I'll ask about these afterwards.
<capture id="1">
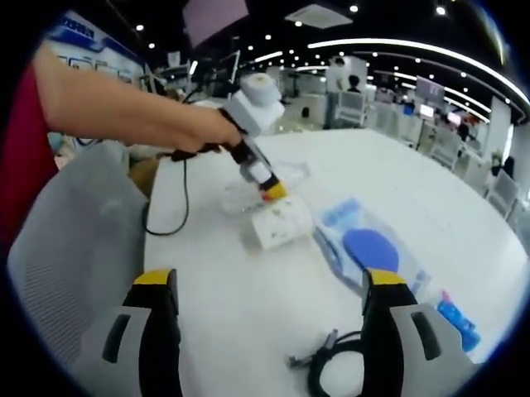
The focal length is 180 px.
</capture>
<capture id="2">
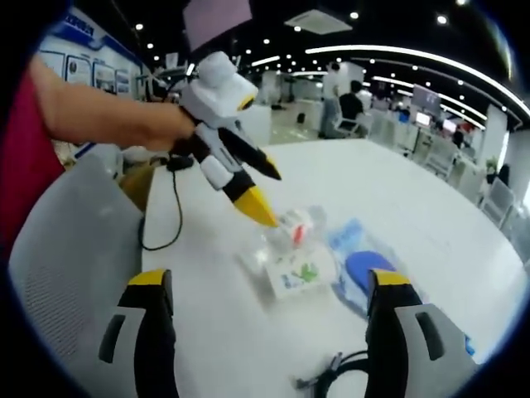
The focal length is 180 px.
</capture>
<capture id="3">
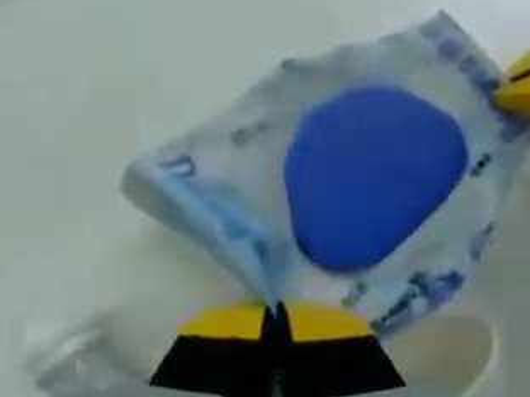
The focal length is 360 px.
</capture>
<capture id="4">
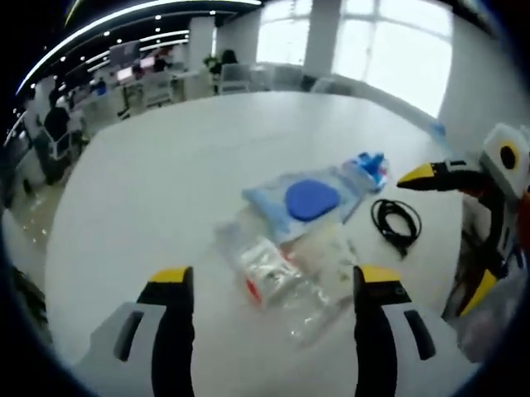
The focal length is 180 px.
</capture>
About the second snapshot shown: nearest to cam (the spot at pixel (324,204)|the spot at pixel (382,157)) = The spot at pixel (324,204)
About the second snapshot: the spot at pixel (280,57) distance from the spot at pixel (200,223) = 592 centimetres
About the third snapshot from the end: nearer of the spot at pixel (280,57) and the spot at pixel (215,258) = The spot at pixel (215,258)
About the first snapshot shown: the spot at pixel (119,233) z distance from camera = 21 centimetres
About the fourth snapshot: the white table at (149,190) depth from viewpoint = 28 centimetres
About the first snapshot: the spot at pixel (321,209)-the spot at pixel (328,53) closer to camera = The spot at pixel (321,209)
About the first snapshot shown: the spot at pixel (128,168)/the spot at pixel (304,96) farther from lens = The spot at pixel (304,96)
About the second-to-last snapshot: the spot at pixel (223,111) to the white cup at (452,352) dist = 16 centimetres
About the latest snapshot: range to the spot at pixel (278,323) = 16 centimetres
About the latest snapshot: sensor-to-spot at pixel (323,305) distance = 17 centimetres
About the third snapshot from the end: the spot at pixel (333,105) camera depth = 297 centimetres
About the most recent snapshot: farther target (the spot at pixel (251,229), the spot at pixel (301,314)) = The spot at pixel (251,229)
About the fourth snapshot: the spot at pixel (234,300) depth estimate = 17 centimetres
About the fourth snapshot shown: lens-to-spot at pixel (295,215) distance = 26 centimetres
